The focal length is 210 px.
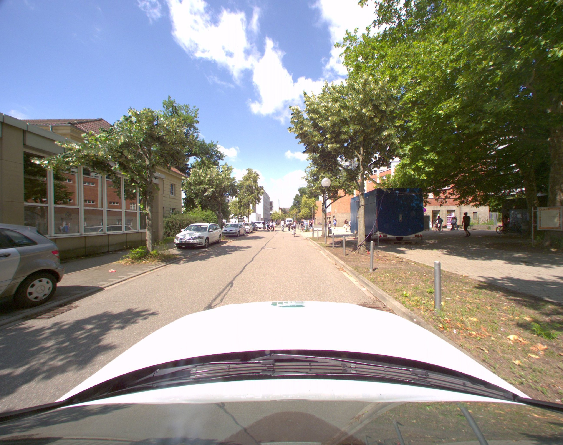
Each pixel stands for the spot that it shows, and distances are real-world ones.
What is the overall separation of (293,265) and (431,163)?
6271 mm

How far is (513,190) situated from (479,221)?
12356 millimetres

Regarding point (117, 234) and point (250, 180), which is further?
point (250, 180)

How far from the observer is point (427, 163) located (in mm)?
7745

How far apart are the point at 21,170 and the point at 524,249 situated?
18187mm

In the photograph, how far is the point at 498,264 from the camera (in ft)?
19.5

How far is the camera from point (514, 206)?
19515mm

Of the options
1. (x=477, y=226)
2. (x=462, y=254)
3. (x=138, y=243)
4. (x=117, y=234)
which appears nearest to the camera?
(x=462, y=254)

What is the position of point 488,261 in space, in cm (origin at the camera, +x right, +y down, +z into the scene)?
(603, 119, 625)

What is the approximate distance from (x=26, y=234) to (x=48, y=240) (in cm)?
33

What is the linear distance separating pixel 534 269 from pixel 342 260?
4.75m

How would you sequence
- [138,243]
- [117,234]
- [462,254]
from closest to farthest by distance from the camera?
[462,254]
[117,234]
[138,243]

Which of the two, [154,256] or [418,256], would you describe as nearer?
[418,256]

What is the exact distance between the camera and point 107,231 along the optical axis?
34.9 ft

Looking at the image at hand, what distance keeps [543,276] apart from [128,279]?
10378 millimetres

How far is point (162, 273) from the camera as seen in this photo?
6649 mm

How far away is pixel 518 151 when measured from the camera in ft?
37.8

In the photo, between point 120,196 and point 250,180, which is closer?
point 120,196

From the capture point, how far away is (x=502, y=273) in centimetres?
496

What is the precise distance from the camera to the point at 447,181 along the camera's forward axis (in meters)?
16.4

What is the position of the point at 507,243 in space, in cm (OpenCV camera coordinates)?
(1012, 102, 958)

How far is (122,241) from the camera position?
11426 mm

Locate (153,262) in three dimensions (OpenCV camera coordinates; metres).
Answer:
(-5.07, 1.55, 8.06)
